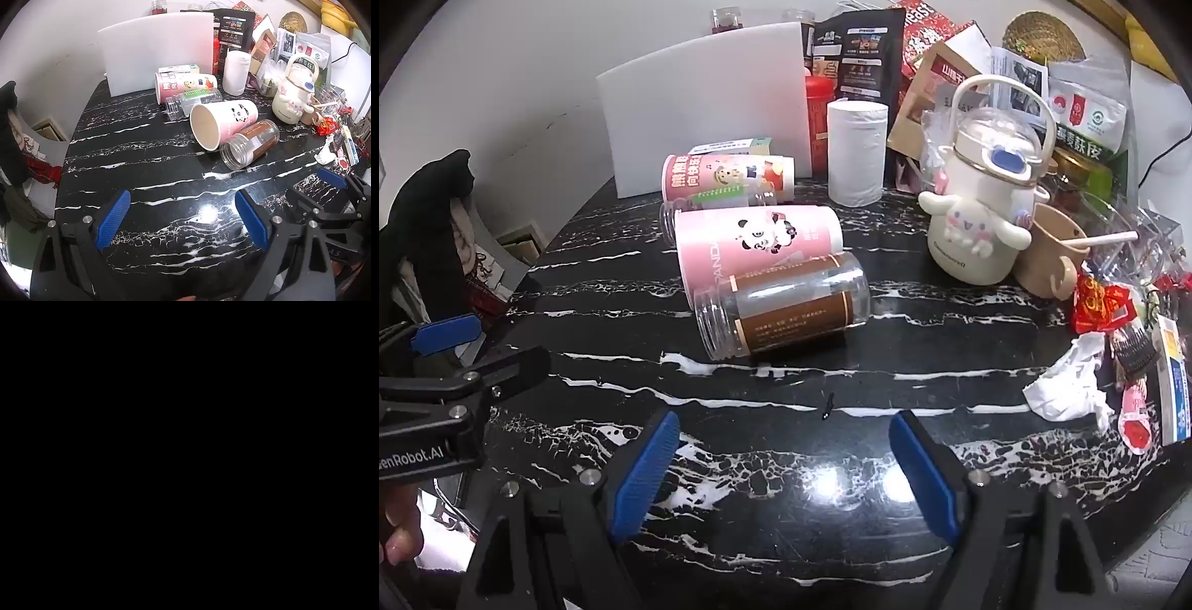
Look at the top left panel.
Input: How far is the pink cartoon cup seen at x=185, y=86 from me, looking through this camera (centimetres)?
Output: 33.8 cm.
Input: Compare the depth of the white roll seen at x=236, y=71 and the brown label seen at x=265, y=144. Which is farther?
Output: The white roll.
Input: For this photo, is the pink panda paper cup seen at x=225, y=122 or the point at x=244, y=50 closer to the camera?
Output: The pink panda paper cup seen at x=225, y=122.
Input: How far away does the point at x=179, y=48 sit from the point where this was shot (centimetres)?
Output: 35.4 cm.
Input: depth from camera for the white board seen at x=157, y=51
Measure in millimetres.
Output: 356 mm.
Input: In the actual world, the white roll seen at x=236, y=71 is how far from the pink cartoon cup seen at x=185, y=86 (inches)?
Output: 6.3 in.
